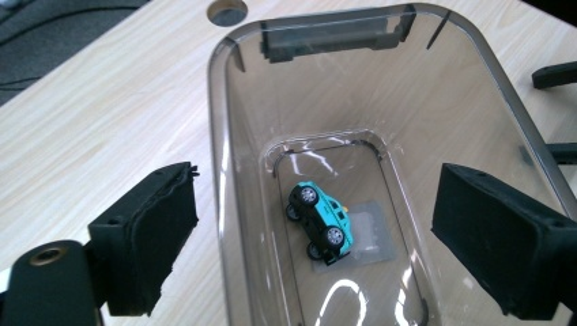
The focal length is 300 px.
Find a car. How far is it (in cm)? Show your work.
Location: (324, 220)
Opposite edges: (299, 182), (341, 256)
Size in pixels = √((341 - 299)² + (256 - 182)²) = 85 px
True size ≈ 6.7 cm
Depth = focal length · true size / size in pixels = 300 · 6.7 / 85 = 23.6 cm
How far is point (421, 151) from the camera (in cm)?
25.7
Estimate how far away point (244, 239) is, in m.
0.132
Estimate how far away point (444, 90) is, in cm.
20.8
